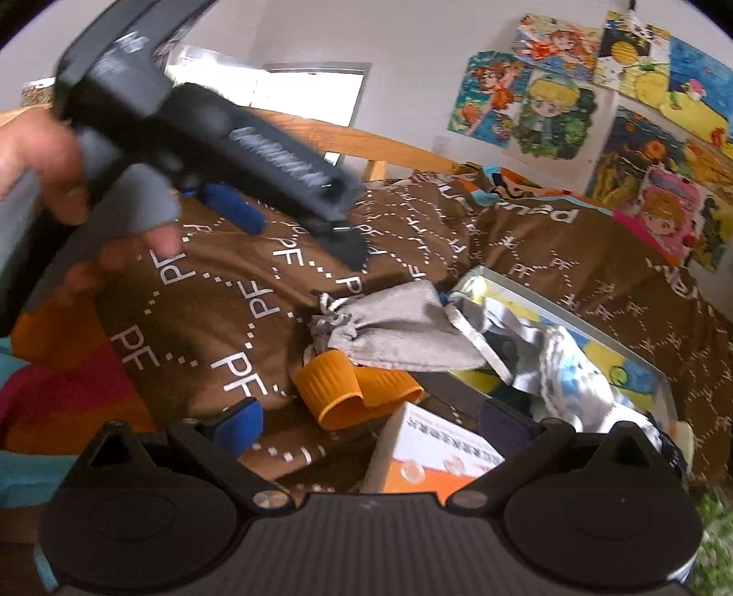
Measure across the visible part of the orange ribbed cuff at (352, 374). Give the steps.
Actual span: about 5.6 cm
Endpoints: (340, 351), (375, 419)
Span in the image = sqrt((375 - 340)^2 + (419 - 351)^2) = 76 px
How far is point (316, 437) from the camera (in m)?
0.20
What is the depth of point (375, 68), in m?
1.22
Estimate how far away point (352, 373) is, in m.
0.22
